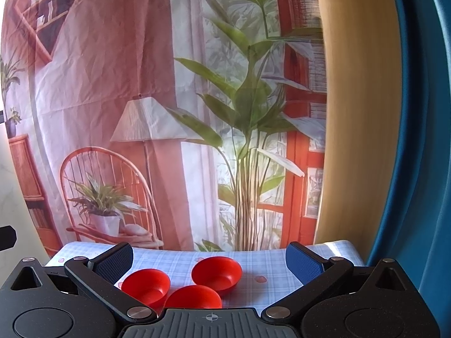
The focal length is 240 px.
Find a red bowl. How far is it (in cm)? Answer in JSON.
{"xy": [217, 273], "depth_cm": 56.6}
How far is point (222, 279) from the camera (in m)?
0.557
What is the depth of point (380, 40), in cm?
42.2
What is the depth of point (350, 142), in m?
0.560
